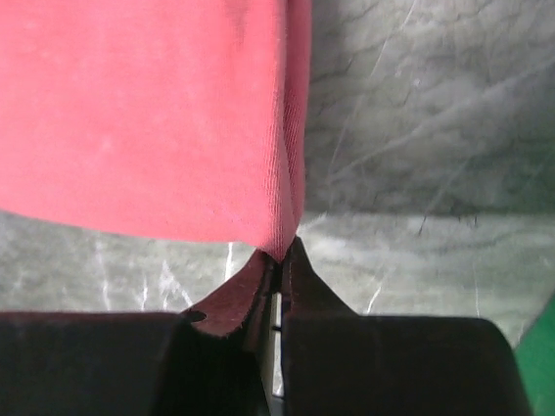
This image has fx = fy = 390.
Seen from the camera, pixel column 207, row 314 lies at a depth of seventy-seven millimetres.
Seen from the camera, pixel column 44, row 283 lies at a depth of two hundred ninety-five millimetres.
Seen from the camera, pixel column 83, row 317 lies at a depth of thirty-five millimetres.
